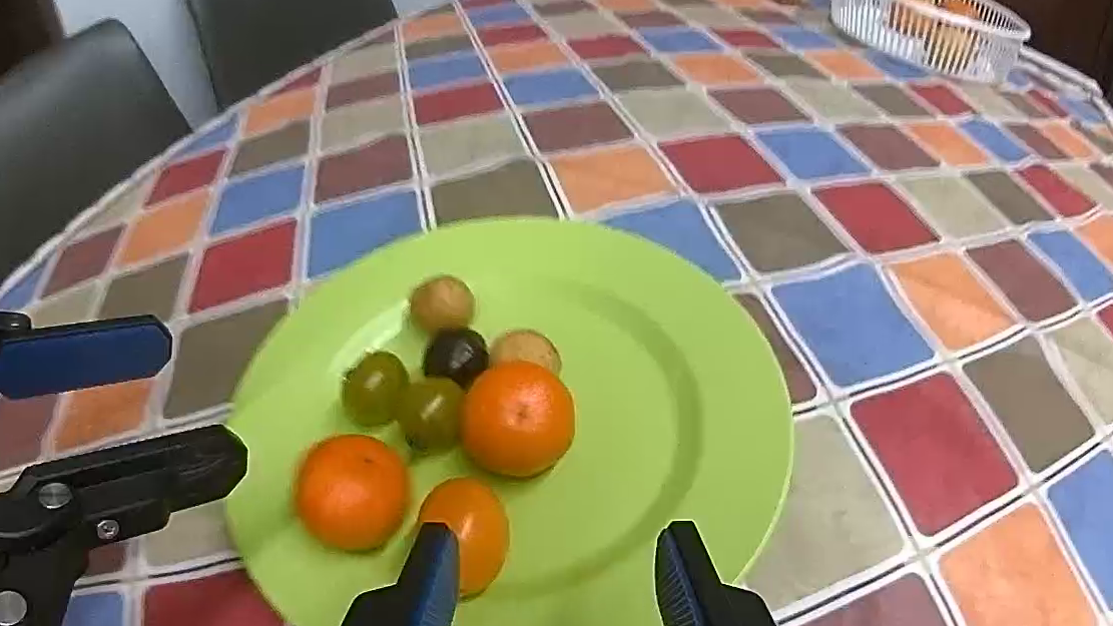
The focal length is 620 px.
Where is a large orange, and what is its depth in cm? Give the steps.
Pixel: (517, 425)
Edges: (509, 475), (528, 362)
Apparent size = √((528 − 509)² + (475 − 362)²) = 115 px
Actual size ≈ 4.0 cm
Distance = focal length × actual size ÷ apparent size = 620 × 4.0 ÷ 115 = 21.6 cm
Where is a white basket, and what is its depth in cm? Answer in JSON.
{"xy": [896, 9], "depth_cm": 50.9}
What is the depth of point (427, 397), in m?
0.221
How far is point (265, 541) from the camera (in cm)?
19.4
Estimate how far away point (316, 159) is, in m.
0.403
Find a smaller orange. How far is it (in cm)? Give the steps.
Pixel: (461, 502)
Edges: (442, 483), (497, 575)
Apparent size = √((497 − 442)² + (575 − 483)²) = 107 px
Actual size ≈ 3.4 cm
Distance = focal length × actual size ÷ apparent size = 620 × 3.4 ÷ 107 = 19.7 cm
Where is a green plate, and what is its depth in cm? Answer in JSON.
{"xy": [684, 421], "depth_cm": 23.5}
